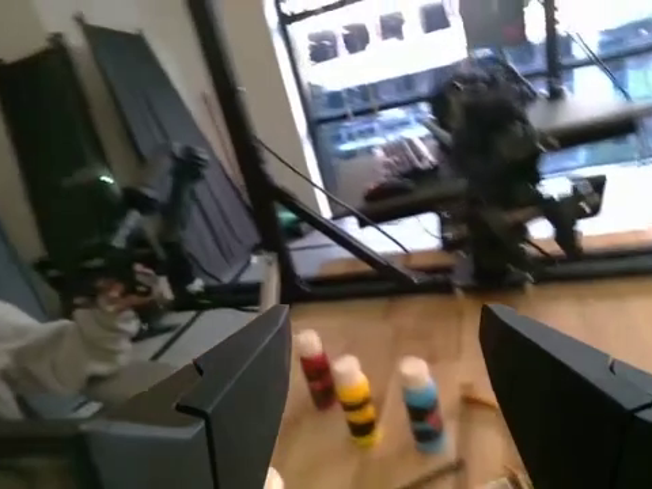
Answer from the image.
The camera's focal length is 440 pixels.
Question: How far ahead, along the approach direction, is the white cap located at (414,371) from the gripper fingers?
[A] 15.4 in
[B] 23.6 in
[C] 10.0 in
[D] 36.2 in
Answer: [C] 10.0 in

Question: The yellow bottle located at (351,381) within 30 in of the fingers' ends?
[A] No
[B] Yes
Answer: [B] Yes

Question: Need to know: does aligning with the white cap located at (414,371) require a leftward move of the jaws?
[A] No
[B] Yes
Answer: [A] No

